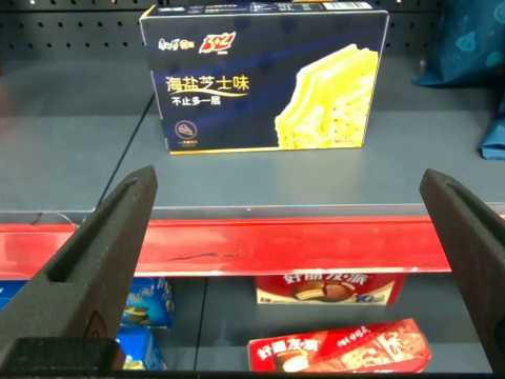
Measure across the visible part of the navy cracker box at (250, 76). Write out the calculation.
True size ≈ 18.6 cm
Edges: (152, 80), (377, 72)
Size in the image = sqrt((377 - 152)^2 + (80 - 72)^2) = 225 px
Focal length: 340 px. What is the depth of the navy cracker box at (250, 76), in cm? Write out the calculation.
Distance = focal length * true size / size in the image = 340 * 18.6 / 225 = 28.1 cm
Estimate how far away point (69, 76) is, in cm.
44.5
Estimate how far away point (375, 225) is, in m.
0.252
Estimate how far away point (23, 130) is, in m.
0.343
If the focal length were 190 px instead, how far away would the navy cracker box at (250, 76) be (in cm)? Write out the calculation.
Distance = focal length * true size / size in the image = 190 * 18.6 / 225 = 15.7 cm
